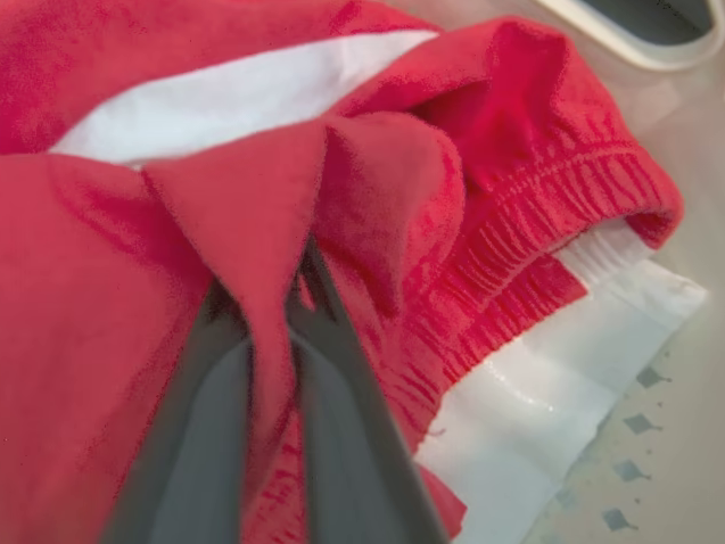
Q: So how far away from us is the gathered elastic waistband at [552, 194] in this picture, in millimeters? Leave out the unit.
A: 132
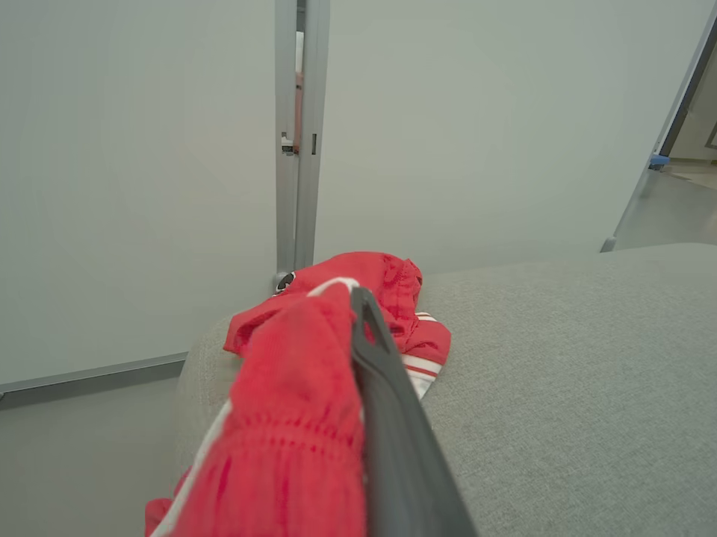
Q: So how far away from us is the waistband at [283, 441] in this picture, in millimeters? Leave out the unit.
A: 60
